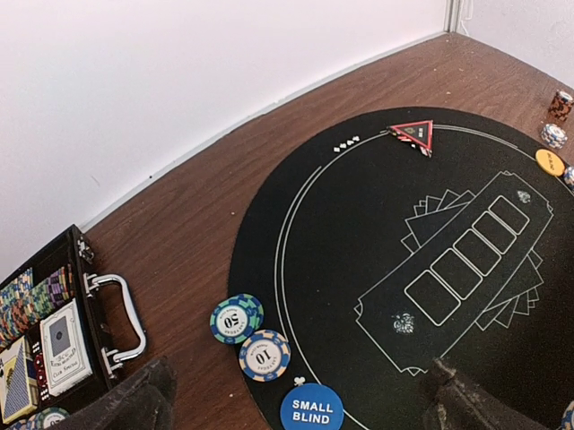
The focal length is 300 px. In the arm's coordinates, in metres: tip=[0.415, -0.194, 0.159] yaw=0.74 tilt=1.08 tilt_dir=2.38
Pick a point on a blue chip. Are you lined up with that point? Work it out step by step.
Blue chip: pixel (311, 407)
Going straight down, the gripper lands at: (322, 403)
Error right in the image: about -0.008 m
Error up in the image: about -0.002 m
Image right, in the arm's axes = (cos(yaw), sin(yaw)) = (cos(0.74), sin(0.74)) = (0.738, 0.674)
Image up, in the arm's axes = (-sin(yaw), cos(yaw)) = (-0.674, 0.738)
Move = error right * image right + error up * image up = -0.008 * (0.738, 0.674) + (-0.002) * (-0.674, 0.738) = (-0.005, -0.007) m
Goal = tip + move = (0.415, -0.194) + (-0.005, -0.007) = (0.410, -0.201) m
Length of the move = sqrt((-0.005)^2 + (-0.007)^2) = 0.009 m
Lined up (within 0.02 m)? 0.009 < 0.02, so yes
